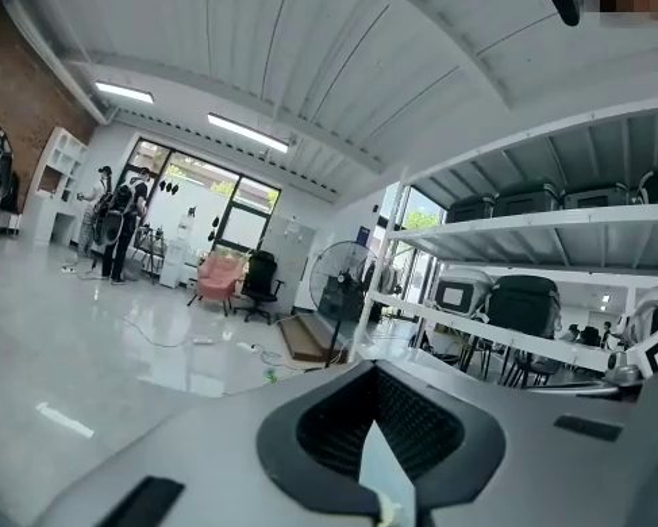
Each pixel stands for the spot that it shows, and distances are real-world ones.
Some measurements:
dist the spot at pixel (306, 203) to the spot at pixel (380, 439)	422 cm.
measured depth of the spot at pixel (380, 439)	46 cm.
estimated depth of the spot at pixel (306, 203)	425 cm.
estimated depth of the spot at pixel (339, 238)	448 cm.
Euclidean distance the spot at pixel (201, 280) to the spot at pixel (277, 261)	131 cm.
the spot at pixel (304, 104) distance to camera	214 cm.
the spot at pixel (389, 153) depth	253 cm.
